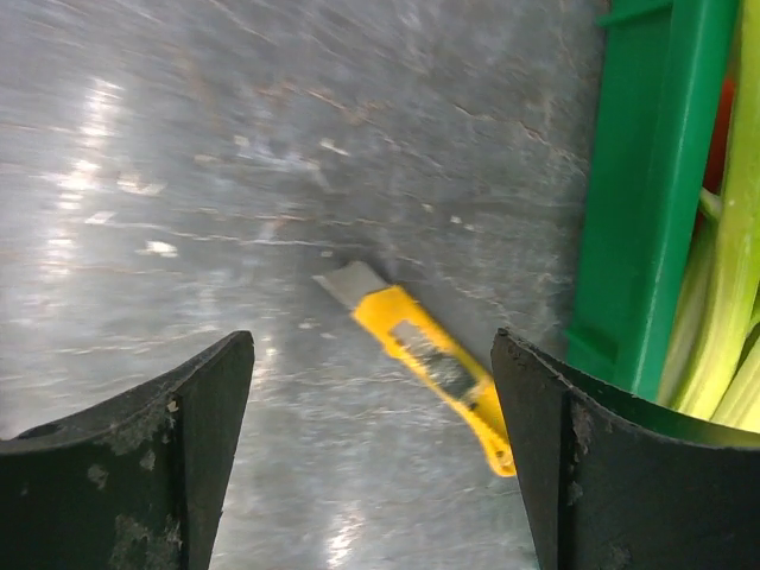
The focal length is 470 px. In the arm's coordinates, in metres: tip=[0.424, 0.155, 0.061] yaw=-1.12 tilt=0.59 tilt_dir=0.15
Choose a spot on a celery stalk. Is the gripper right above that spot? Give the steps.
Celery stalk: pixel (734, 276)
Where the gripper would land: (348, 292)
Offset right in the picture ≈ 0.107 m
Offset up in the picture ≈ 0.023 m
Picture right, in the arm's axes = (cos(yaw), sin(yaw)) = (cos(-1.12), sin(-1.12)) = (0.436, -0.900)
Picture up, in the arm's axes = (-sin(yaw), cos(yaw)) = (0.900, 0.436)
Move = offset right × picture right + offset up × picture up = 0.107 × (0.436, -0.900) + 0.023 × (0.900, 0.436) = (0.067, -0.086) m
Target = tip + move = (0.424, 0.155) + (0.067, -0.086) = (0.491, 0.069) m
Length of the move = √(0.067² + (-0.086)²) = 0.109 m
Lined up (within 0.02 m)? 0.109 ≥ 0.02, so no
